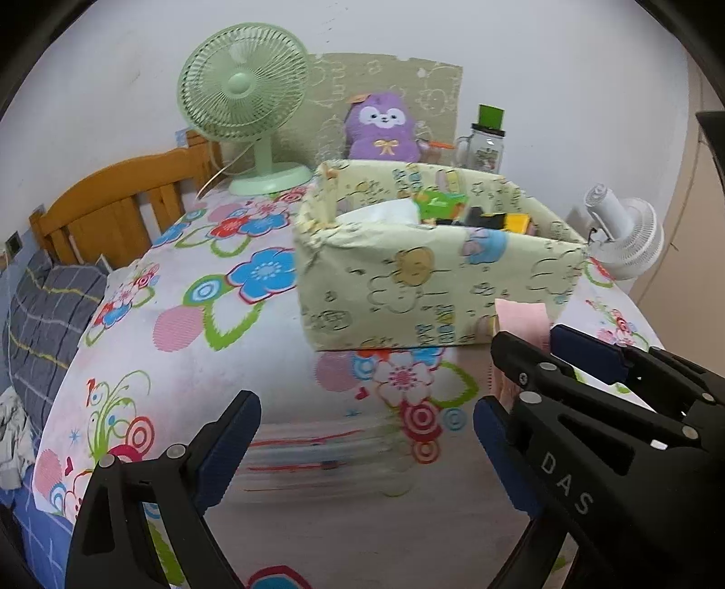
Operator: Please report the distance between the lens and the spot at (348, 394).
Robot: 17.6 centimetres.
Operator: Work out whether the spot at (489, 261) or the spot at (184, 203) is the more distant one.
Robot: The spot at (184, 203).
Operator: What is the depth separation between the spot at (432, 404) and the spot at (293, 178), the farther of the two?
Robot: 29.5 centimetres.
Operator: Checking: how far is the spot at (504, 514) from the spot at (489, 261)?
Robot: 14.8 centimetres.
Operator: The spot at (279, 272) is how far from the camera?
Robot: 27.1 centimetres.
Operator: What's the z-distance of the spot at (504, 514) from the camera?
Robot: 11.6 centimetres.
Operator: distance the spot at (293, 178) and the spot at (279, 272)
Robot: 29.5 centimetres.
